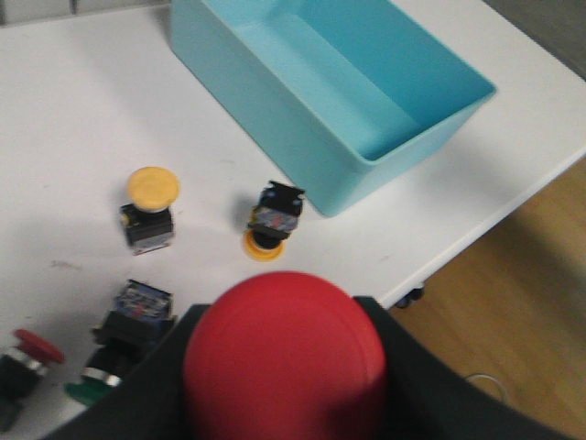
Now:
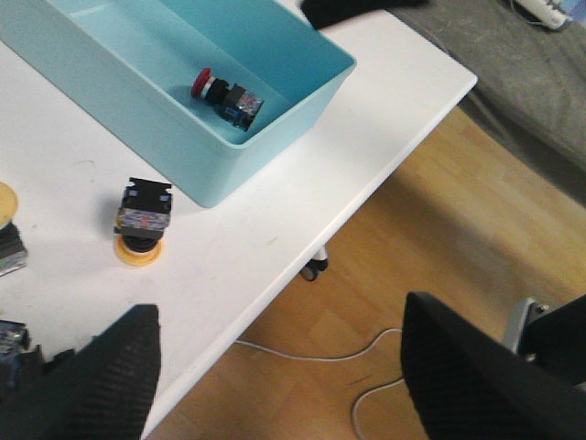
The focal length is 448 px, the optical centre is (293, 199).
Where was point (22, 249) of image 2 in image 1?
[171, 231]
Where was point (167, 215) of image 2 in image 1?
[296, 219]
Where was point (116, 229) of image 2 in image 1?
[249, 225]
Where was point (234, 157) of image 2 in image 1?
[364, 172]
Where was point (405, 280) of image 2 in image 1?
[505, 325]
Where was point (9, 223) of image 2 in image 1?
[167, 207]
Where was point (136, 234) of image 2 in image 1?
[265, 232]
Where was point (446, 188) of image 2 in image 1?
[566, 234]
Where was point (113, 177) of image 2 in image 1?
[248, 178]
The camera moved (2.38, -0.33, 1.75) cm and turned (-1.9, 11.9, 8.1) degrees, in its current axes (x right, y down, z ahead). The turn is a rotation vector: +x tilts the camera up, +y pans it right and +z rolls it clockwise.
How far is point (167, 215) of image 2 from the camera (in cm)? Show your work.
In image 1: (296, 219)
Lens distortion: small
With the camera's turn undone = (296, 219) rotated by (1.9, -11.9, -8.1) degrees = (204, 210)
Parallax in x = 204 - 167 = 37 px
Pixels from centre = 204 - 293 = -89 px
Depth = (focal length * move right - pixels from centre * move ahead) / parallax = (448 * 2.38 - (-89) * 1.75) / 37 = (1066.24 - (-155.75)) / 37 = 1221.99 / 37 = 33.0 cm
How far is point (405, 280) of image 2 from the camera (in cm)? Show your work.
In image 1: (505, 325)
Lens distortion: small
With the camera's turn undone = (505, 325) rotated by (1.9, -11.9, -8.1) degrees = (412, 278)
Parallax in x = 412 - 405 = 7 px, too small to triangulate
Depth by eye ≈ 143.1 cm
